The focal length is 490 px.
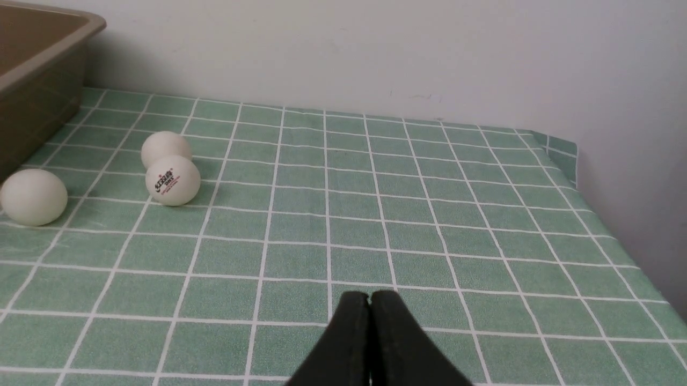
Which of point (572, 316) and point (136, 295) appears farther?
point (572, 316)

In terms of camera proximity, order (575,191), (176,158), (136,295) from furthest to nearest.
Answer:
(575,191)
(176,158)
(136,295)

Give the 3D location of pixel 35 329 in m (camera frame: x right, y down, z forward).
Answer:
(-0.180, 0.072, 0.276)

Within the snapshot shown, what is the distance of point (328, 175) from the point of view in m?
0.456

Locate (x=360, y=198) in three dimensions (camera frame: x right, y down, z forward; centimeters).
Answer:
(0.6, -0.3, 43.0)

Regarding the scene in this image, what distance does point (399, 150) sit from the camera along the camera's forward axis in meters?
0.515

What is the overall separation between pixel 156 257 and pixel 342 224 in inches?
5.55

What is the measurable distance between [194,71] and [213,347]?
35.5cm

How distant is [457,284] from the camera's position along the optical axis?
355mm

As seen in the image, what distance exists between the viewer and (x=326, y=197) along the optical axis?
424 mm

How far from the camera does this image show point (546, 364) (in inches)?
12.01

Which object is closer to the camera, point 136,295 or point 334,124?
point 136,295

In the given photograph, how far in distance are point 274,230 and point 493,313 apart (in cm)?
17.2

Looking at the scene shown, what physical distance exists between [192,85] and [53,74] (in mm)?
159

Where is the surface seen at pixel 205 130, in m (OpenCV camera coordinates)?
(-0.150, -0.072, 0.494)

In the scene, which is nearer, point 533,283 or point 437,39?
point 533,283

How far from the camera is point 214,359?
0.905 feet

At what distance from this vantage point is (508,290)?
0.357 metres

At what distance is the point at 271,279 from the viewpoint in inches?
13.12

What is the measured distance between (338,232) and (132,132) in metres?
0.236

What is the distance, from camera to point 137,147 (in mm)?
450

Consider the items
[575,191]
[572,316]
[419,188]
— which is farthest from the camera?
[575,191]

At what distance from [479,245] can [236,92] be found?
326 millimetres
